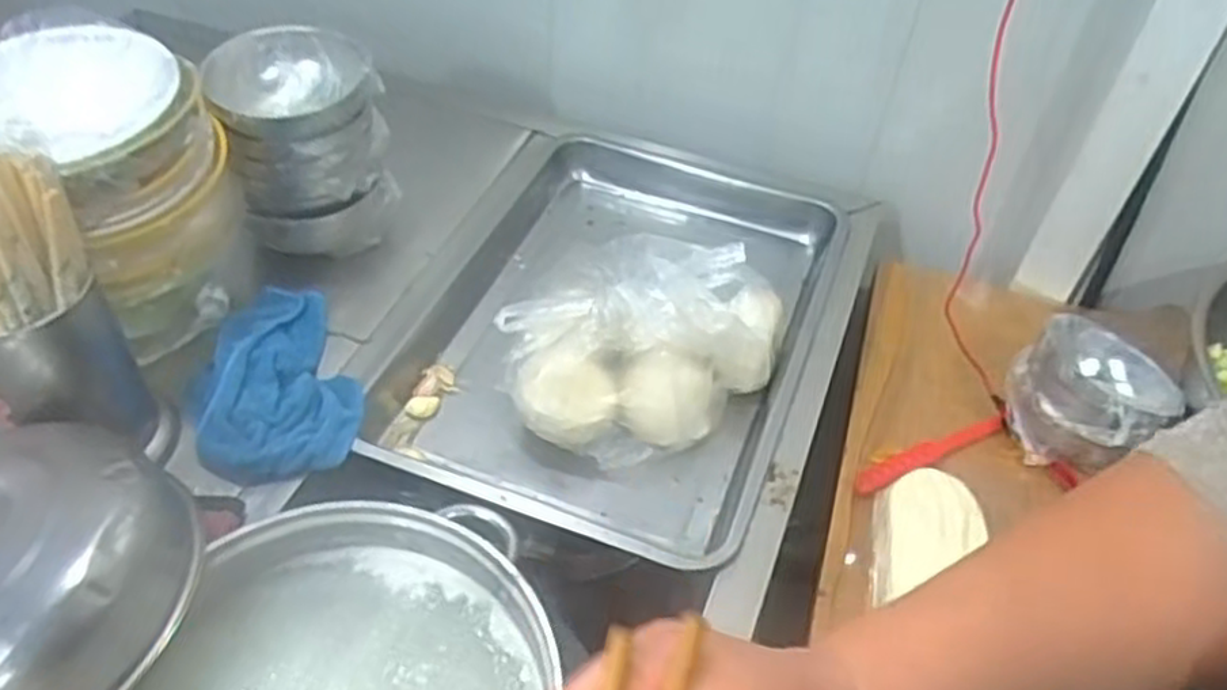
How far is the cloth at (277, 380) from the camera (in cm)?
77.7
